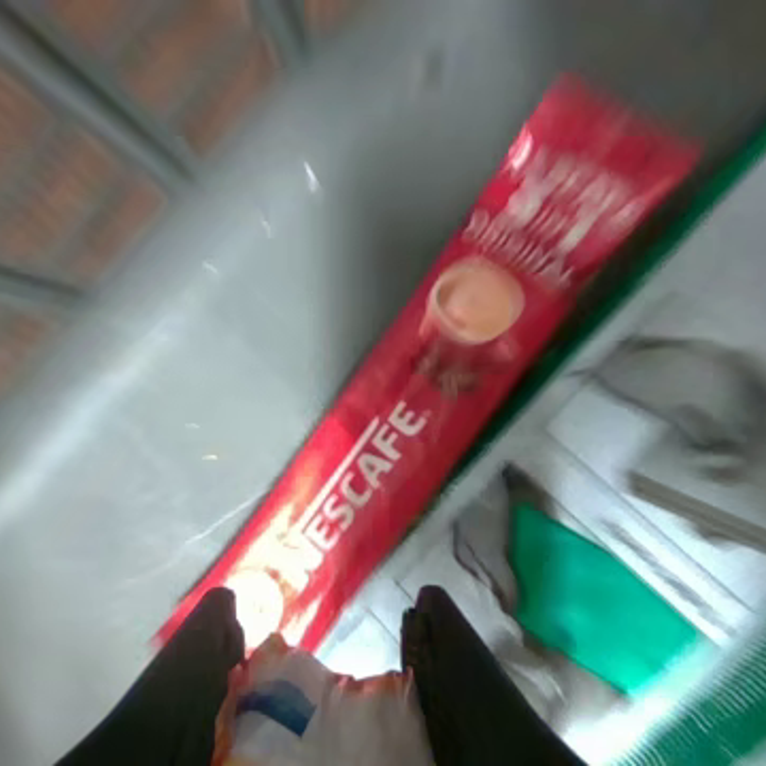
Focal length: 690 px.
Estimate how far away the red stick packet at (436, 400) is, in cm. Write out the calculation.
Actual size ≈ 3.1 cm
Endpoints: (370, 353), (477, 430)
Apparent size = √((477 - 370)² + (430 - 353)²) = 132 px
Depth = focal length × actual size / apparent size = 690 × 3.1 / 132 = 16.2 cm
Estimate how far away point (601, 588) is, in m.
0.15
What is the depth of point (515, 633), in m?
0.15
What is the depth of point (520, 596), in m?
0.15
